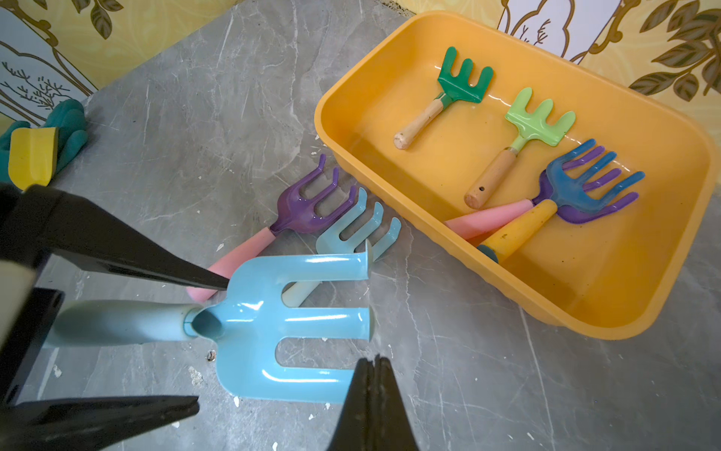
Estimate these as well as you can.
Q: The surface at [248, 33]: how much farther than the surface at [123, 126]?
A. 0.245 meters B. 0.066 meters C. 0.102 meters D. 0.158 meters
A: B
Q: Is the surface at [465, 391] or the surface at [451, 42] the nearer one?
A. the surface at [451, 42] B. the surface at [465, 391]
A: B
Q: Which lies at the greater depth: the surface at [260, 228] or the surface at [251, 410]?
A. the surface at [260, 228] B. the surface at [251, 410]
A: A
